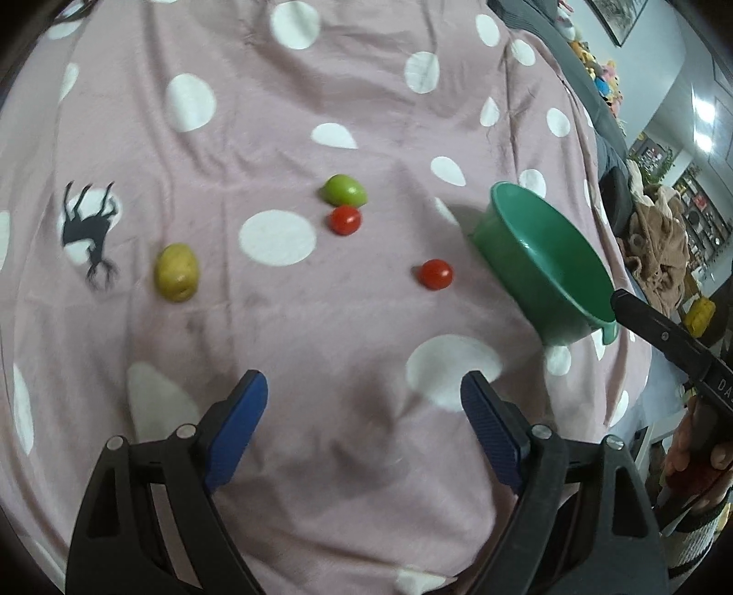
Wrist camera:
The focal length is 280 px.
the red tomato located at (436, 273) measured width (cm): 2.9
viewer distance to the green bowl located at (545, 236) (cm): 35.2
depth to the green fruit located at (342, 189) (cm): 26.2
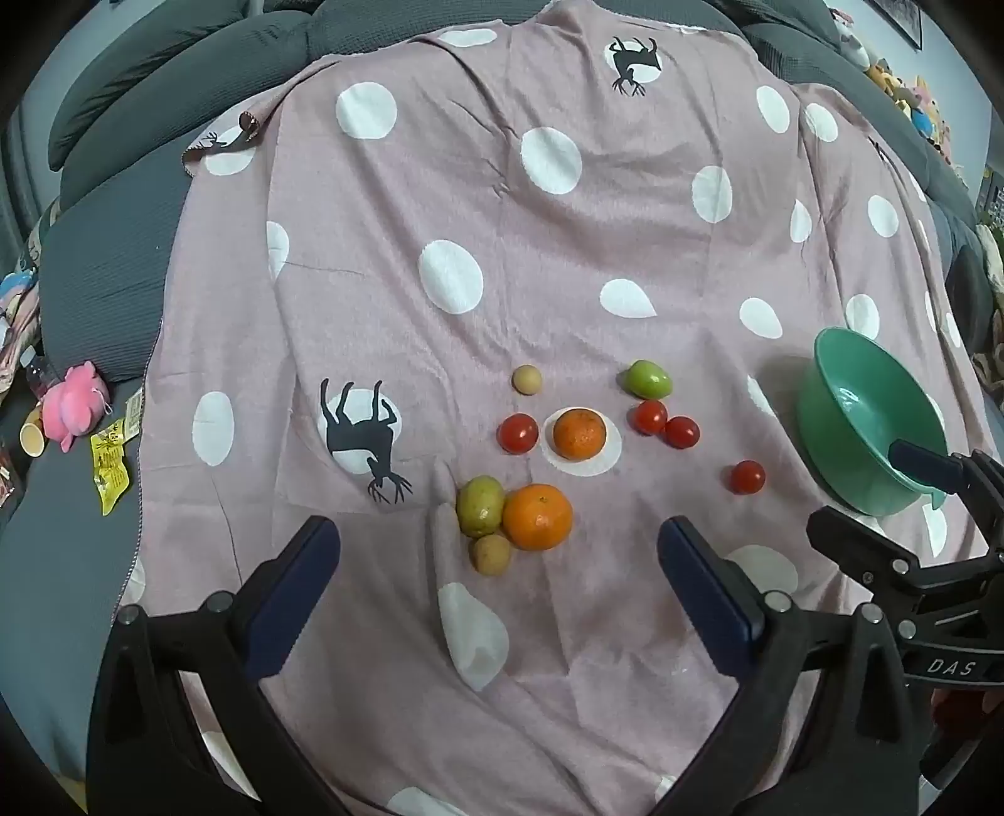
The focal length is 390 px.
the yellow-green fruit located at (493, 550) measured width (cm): 2.6
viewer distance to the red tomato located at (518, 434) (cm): 29.4
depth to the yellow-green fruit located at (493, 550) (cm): 23.4
